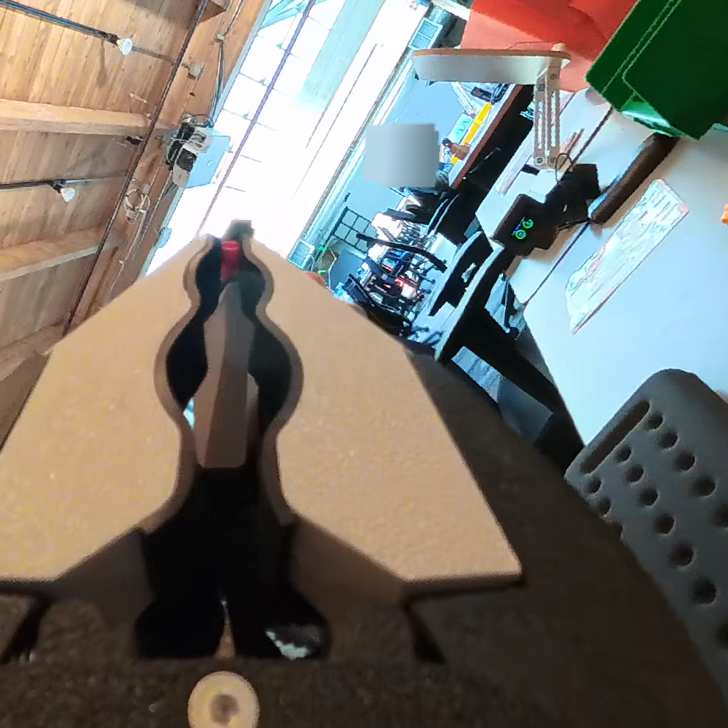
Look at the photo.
what depth is the small red pin located at (229, 257) at
(Unit: centimeters) A rough figure will do. Reply in plain English.

Relative to the camera, the small red pin located at (229, 257) sits at a depth of 13 cm.

Tell me if the spot at pixel (597, 394) is beyond 100 cm from the camera. (Y/N)

N

How far from the camera would you say the spot at pixel (582, 223) is (centimeters)? A rough figure will do. Reply in plain English.

The distance from the camera to the spot at pixel (582, 223) is 75 cm.

Measure the small red pin located at (229, 257) to the spot at pixel (6, 266), straight line. (Unit: centimeters) A rough figure will do. Reply in plain English.

From the small red pin located at (229, 257) to the spot at pixel (6, 266) it is 482 cm.

From where this photo was taken, how far away is the spot at pixel (697, 322) (centimeters)? A rough figure will do. Reply in plain English.

The spot at pixel (697, 322) lies at roughly 42 cm from the camera.

